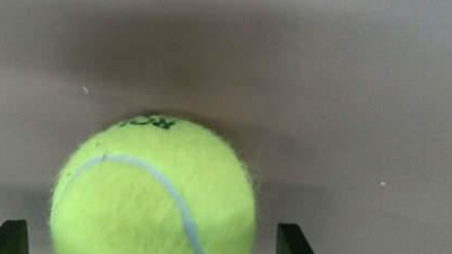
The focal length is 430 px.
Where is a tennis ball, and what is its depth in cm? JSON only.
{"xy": [153, 206], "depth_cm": 12.4}
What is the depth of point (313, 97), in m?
0.162
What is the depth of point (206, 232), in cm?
12.6
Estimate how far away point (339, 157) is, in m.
0.169
